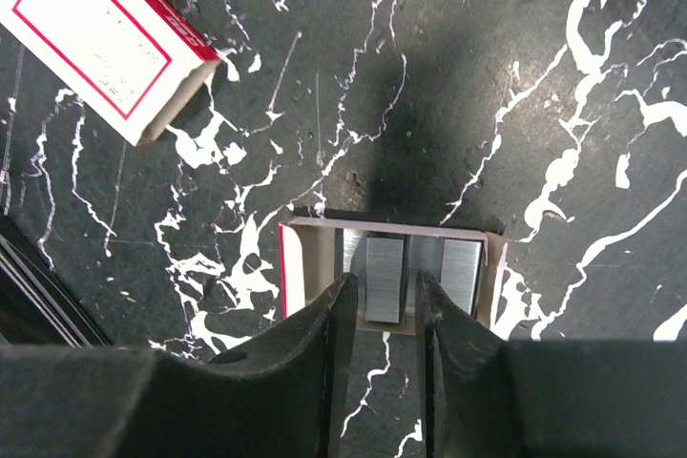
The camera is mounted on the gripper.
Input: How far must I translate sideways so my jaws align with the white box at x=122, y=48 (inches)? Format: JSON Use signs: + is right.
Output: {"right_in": -3.0}
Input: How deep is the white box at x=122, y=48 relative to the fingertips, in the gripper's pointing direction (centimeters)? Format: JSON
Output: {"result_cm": 3.8}
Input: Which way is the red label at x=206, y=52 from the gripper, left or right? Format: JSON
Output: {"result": "left"}
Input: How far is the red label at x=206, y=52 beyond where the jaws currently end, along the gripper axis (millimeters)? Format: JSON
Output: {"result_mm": 41}
